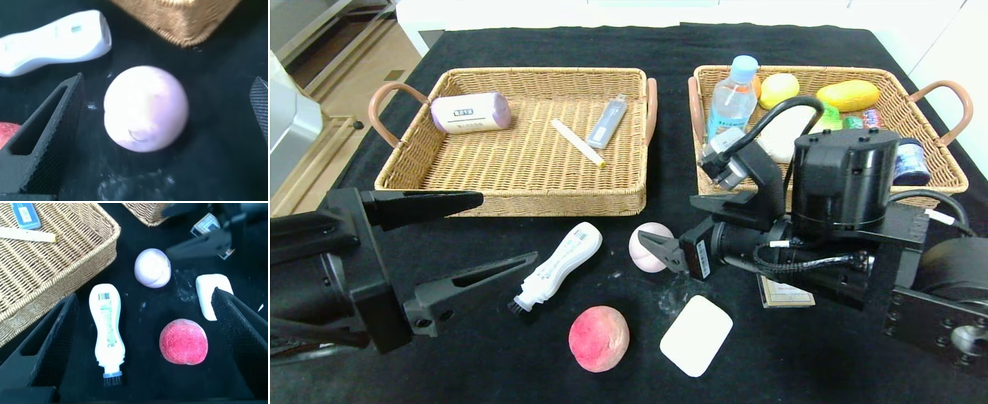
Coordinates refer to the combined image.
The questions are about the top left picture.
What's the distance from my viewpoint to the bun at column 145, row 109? The bun at column 145, row 109 sits about 15.6 centimeters away.
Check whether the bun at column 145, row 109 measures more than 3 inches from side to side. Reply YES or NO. NO
